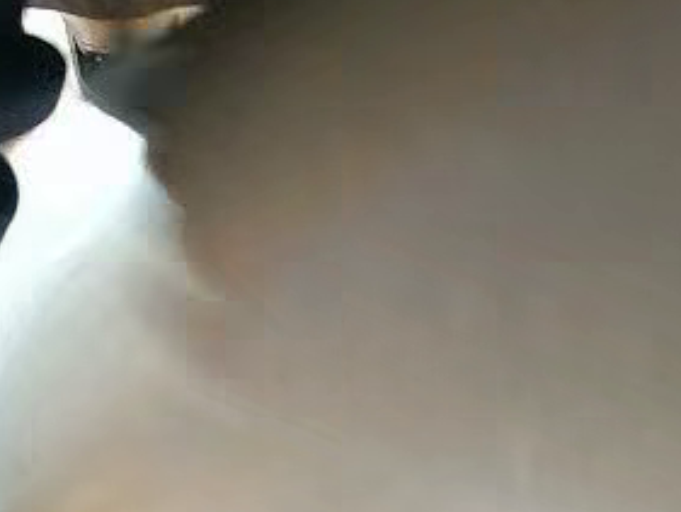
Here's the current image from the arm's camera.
**Question:** Estimate the camera's range to point <575, 372>.
**Answer:** 79 mm

**Question:** What's the depth to point <546, 214>?
**Answer:** 73 mm

**Question:** What is the Euclidean distance between point <248, 90> and point <590, 408>?
**Answer:** 44 mm

**Question:** Depth estimate for point <514, 328>, please.
**Answer:** 79 mm

**Question:** I want to know how far point <529, 122> is from the camera.
**Answer:** 72 mm

**Question:** what's the real distance point <514, 328> to point <529, 122>
**Answer:** 19 mm

**Question:** Tell me how far it is between point <653, 183> and point <575, 372>.
**Answer:** 18 mm

